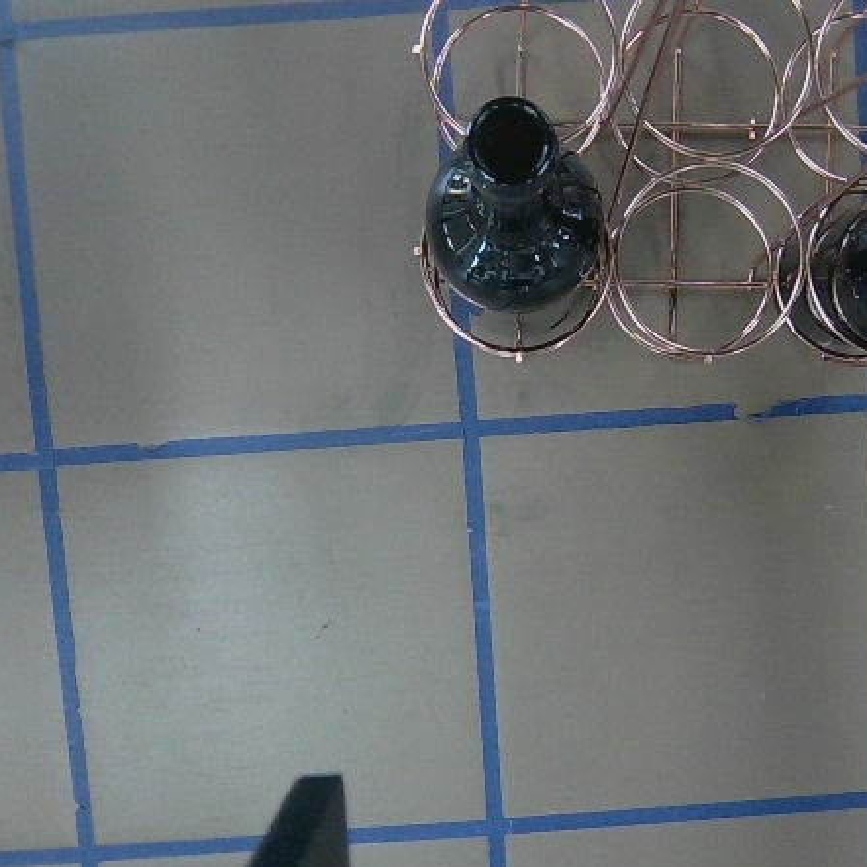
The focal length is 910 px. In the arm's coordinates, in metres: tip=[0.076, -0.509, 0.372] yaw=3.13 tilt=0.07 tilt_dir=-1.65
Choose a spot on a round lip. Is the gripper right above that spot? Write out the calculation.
Round lip: at (503, 116)
Spot straight below the gripper: (570, 540)
Error right in the picture ≈ -0.022 m
Error up in the picture ≈ 0.155 m
Picture right, in the arm's axes = (cos(yaw), sin(yaw)) = (cos(3.13), sin(3.13)) = (-1.000, 0.012)
Picture up, in the arm's axes = (-sin(yaw), cos(yaw)) = (-0.012, -1.000)
Move = error right × picture right + error up × picture up = -0.022 × (-1.000, 0.012) + 0.155 × (-0.012, -1.000) = (0.020, -0.155) m
Target = tip + move = (0.076, -0.509) + (0.020, -0.155) = (0.096, -0.664) m
Distance to move = √(0.020² + (-0.155)²) = 0.156 m
Lined up (within 0.02 m)? 0.156 ≥ 0.02, so no
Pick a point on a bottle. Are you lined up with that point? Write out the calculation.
Bottle: at (512, 218)
Spot straight below the gripper: (570, 540)
Error right in the picture ≈ -0.022 m
Error up in the picture ≈ 0.136 m
Picture right, in the arm's axes = (cos(yaw), sin(yaw)) = (cos(3.13), sin(3.13)) = (-1.000, 0.012)
Picture up, in the arm's axes = (-sin(yaw), cos(yaw)) = (-0.012, -1.000)
Move = error right × picture right + error up × picture up = -0.022 × (-1.000, 0.012) + 0.136 × (-0.012, -1.000) = (0.020, -0.136) m
Target = tip + move = (0.076, -0.509) + (0.020, -0.136) = (0.096, -0.645) m
Distance to move = √(0.020² + (-0.136)²) = 0.137 m
Lined up (within 0.02 m)? 0.137 ≥ 0.02, so no
